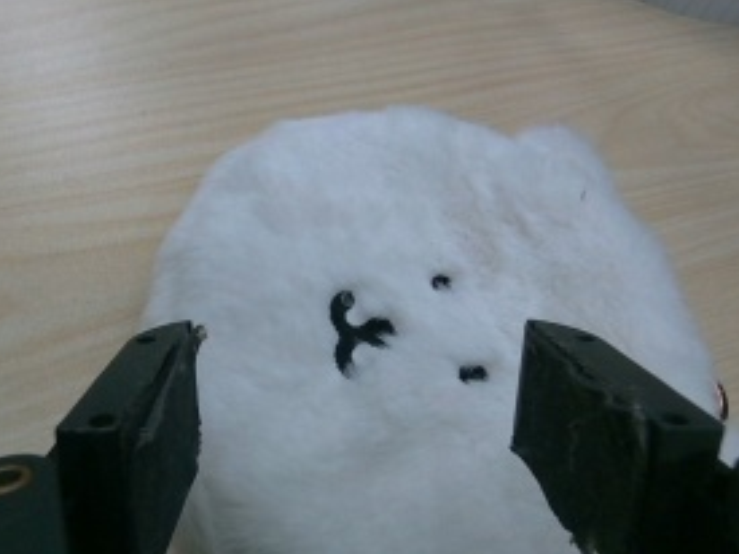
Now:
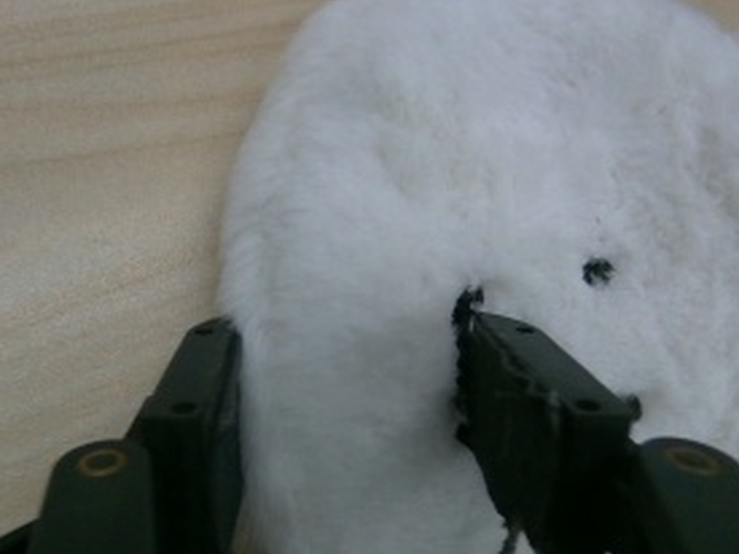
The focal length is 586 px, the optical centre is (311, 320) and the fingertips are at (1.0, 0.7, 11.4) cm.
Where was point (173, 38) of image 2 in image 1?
[144, 184]
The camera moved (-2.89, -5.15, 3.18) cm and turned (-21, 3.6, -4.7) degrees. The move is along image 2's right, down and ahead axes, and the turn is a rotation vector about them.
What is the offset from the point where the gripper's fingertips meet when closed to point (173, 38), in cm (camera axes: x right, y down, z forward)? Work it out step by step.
Same point in image 1: (144, 184)
Lens distortion: small
With the camera's turn undone = (144, 184) rotated by (21, -3.6, 4.7) degrees = (92, -102)
Shift in y = -102 - 38 = -140 px
Pixels from centre = -102 - 320 = -422 px
Depth = (focal length × move down - pixels from centre × move ahead) / shift = (586 × (-5.15) - (-422) × 3.18) / (-140) = (-3017.9 - (-1341.96)) / (-140) = -1675.94 / (-140) = 12.0 cm
Right of the camera = (x - centre x) × depth / focal length = (173 - 311) × 12.0 / 586 = -2.8 cm
Down from the camera = (y - centre y) × depth / focal length = (38 - 320) × 12.0 / 586 = -5.8 cm
Offset = (right, down, depth) - fingertips = (-2.8, -5.8, 12.0) - (1.0, 0.7, 11.4) = (-3.8, -6.5, 0.6) cm
If I closed now, would that point be between the fingertips? no
